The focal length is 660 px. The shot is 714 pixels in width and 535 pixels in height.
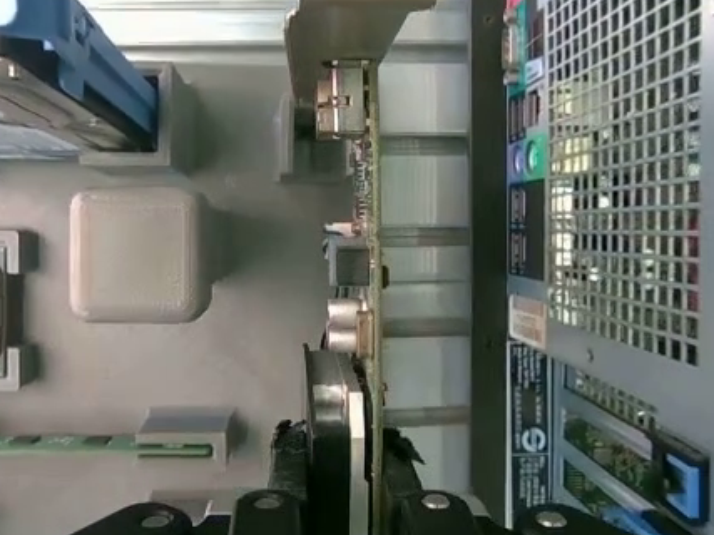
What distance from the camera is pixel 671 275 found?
0.160 metres

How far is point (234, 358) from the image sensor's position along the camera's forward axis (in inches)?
10.89

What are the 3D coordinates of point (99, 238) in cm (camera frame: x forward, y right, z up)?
(13.3, -5.4, 0.6)

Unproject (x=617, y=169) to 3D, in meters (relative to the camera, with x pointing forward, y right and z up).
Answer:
(0.184, 0.071, 0.027)

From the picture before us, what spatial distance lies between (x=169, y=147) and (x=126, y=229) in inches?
4.13

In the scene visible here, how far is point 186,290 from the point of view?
136 millimetres

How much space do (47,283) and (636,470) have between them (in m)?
0.225

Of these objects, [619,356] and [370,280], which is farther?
[619,356]

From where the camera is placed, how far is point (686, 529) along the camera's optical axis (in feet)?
0.508

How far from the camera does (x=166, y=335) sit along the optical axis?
0.894ft

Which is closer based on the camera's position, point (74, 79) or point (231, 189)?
point (74, 79)

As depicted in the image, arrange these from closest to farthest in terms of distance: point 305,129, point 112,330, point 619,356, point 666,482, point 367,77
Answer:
point 367,77 < point 666,482 < point 619,356 < point 305,129 < point 112,330

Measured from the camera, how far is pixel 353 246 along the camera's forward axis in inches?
5.80

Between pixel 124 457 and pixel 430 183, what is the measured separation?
17.4 cm

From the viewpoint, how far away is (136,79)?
201 millimetres

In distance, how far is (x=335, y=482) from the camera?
134 mm

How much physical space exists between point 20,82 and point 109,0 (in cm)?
15.8

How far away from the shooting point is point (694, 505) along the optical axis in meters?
0.148

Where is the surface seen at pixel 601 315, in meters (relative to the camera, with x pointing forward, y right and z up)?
(0.196, 0.070, -0.014)

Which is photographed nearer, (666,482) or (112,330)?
(666,482)

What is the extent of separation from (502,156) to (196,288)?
0.557 ft

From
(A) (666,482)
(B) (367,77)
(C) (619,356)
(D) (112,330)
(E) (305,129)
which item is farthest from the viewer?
(D) (112,330)

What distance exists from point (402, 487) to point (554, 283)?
12.4 cm
